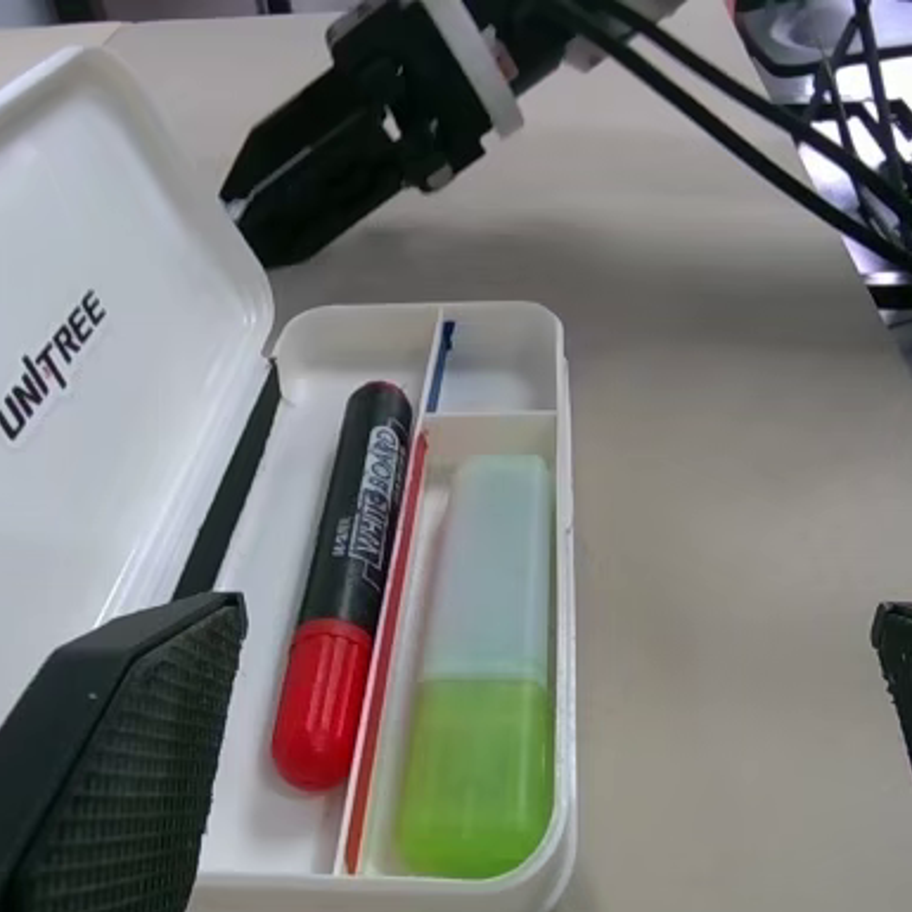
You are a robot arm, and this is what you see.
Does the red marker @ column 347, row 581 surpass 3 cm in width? no
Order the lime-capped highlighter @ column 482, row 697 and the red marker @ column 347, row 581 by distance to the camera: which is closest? the lime-capped highlighter
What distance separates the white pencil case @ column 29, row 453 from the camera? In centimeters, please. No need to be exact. about 17 cm
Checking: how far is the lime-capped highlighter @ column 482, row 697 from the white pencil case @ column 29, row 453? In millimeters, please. about 92 mm
